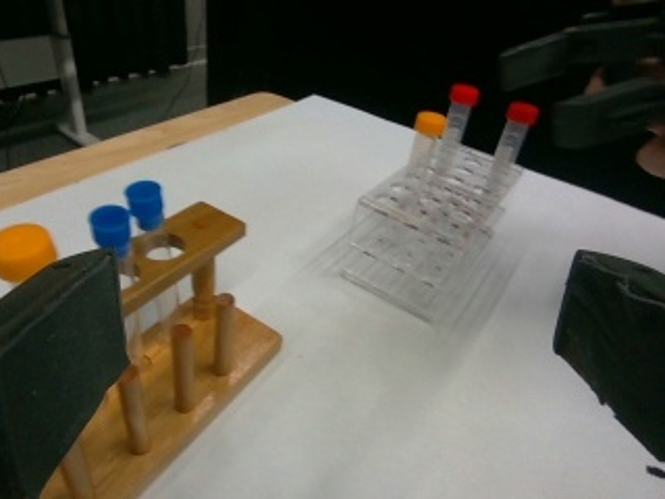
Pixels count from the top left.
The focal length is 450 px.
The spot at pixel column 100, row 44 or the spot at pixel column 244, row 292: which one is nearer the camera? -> the spot at pixel column 244, row 292
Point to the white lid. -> no white lid in view
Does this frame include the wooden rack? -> yes
